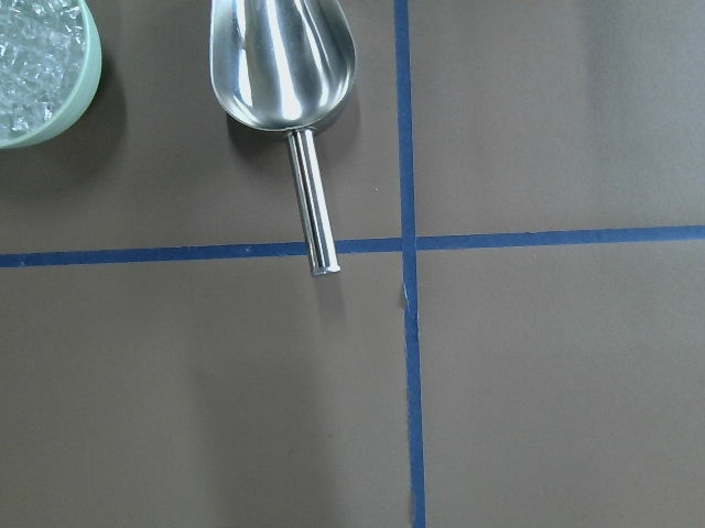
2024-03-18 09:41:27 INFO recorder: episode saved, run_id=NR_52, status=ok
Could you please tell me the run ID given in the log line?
The run ID is NR_52.
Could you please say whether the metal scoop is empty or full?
The metal scoop is empty.
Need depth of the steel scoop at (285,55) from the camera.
That's 34.9 centimetres.
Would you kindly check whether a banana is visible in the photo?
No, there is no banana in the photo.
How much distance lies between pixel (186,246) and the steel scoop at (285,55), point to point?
About 15.4 centimetres.
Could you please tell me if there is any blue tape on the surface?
Yes, there is.
